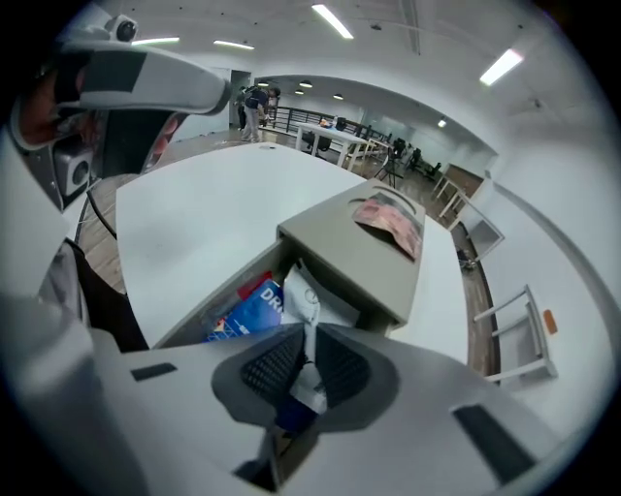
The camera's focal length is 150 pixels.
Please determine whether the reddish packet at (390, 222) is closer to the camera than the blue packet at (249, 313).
No
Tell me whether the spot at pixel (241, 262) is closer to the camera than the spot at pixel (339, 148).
Yes
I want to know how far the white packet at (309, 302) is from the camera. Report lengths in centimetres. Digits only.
11.2
